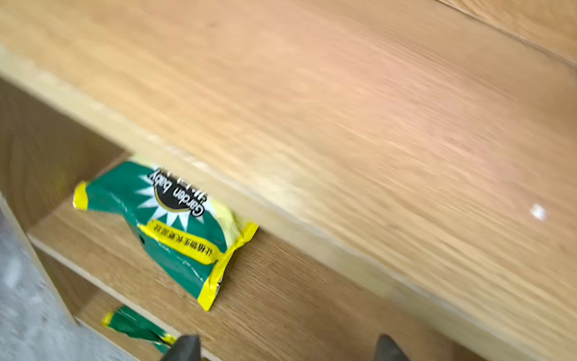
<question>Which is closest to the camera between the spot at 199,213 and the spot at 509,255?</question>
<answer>the spot at 509,255</answer>
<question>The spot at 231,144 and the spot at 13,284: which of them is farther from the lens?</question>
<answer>the spot at 13,284</answer>
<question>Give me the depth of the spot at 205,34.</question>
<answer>11.9 cm</answer>
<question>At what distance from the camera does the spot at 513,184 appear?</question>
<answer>12.1 cm</answer>
